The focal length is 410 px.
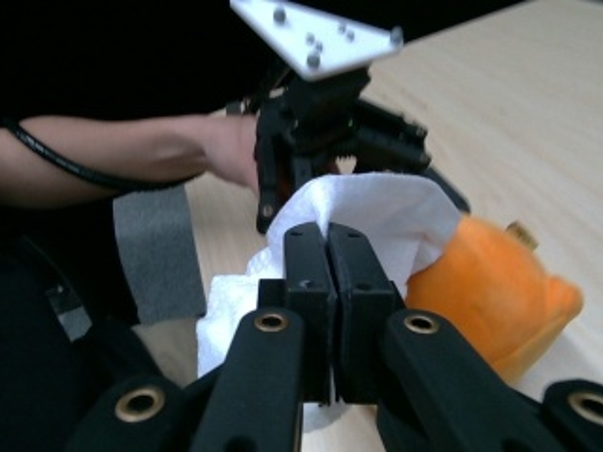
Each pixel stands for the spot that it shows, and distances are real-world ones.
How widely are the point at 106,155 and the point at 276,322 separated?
11.85 inches

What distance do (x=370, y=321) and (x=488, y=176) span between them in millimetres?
338

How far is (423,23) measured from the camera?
2.189 feet

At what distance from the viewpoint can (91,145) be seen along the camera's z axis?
1.049ft

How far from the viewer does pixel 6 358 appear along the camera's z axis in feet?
0.826

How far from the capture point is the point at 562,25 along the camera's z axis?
0.546 metres

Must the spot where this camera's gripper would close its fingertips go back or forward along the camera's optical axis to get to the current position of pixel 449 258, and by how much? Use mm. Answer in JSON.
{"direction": "forward", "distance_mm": 65}

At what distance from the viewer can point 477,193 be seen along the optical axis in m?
0.358

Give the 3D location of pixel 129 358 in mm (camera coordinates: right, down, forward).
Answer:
(-154, 118, 356)

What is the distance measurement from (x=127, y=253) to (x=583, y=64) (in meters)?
1.345

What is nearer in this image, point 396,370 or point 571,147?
point 396,370

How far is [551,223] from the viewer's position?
0.320 m

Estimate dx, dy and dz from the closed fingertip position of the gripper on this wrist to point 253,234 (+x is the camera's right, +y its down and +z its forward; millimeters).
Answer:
(-47, 1, 260)

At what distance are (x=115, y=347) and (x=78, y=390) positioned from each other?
0.284 ft

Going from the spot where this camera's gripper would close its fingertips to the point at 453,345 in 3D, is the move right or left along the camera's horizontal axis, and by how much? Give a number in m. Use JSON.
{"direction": "right", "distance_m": 0.020}

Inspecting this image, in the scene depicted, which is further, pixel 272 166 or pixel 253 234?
pixel 253 234

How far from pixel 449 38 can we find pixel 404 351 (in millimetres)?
625

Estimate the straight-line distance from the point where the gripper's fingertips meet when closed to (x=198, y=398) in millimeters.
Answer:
59

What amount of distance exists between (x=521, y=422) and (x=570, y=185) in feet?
1.171

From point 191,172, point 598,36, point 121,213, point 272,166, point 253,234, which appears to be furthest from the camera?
point 121,213

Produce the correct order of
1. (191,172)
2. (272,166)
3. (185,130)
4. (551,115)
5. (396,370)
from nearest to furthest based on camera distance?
1. (396,370)
2. (272,166)
3. (185,130)
4. (191,172)
5. (551,115)

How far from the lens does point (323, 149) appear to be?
0.249 m

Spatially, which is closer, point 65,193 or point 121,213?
point 65,193

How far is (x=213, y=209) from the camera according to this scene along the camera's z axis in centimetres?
41.0

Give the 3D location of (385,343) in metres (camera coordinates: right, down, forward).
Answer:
(0.014, 0.020, 0.069)

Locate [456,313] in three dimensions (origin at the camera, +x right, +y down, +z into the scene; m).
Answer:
(0.066, 0.037, 0.178)

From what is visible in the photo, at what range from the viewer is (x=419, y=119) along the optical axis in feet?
1.493
